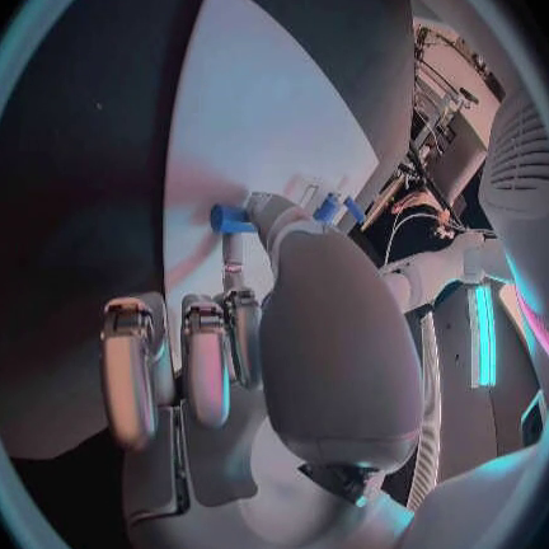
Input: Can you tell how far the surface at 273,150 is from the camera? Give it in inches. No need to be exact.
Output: Roughly 4 in
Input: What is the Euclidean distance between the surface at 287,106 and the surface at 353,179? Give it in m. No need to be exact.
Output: Roughly 0.21 m
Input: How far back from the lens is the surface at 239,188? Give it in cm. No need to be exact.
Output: Roughly 10 cm
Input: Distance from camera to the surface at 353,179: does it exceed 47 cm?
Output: No
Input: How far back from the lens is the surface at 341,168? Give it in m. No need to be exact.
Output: Roughly 0.19 m
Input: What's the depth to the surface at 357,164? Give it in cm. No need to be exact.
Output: Roughly 22 cm
